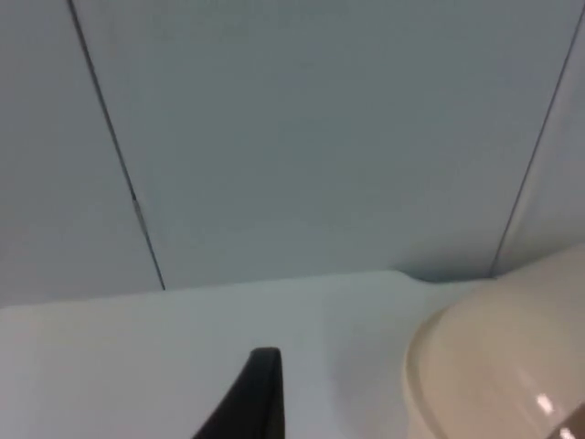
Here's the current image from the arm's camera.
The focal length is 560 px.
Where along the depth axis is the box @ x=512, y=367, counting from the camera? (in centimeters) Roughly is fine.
34

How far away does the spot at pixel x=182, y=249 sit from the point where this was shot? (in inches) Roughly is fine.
24

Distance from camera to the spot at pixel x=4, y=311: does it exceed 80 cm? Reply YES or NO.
NO

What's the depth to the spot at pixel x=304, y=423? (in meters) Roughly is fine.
0.54

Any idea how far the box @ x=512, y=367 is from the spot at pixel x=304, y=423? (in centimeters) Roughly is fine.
26

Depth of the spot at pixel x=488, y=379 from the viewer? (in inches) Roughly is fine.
14

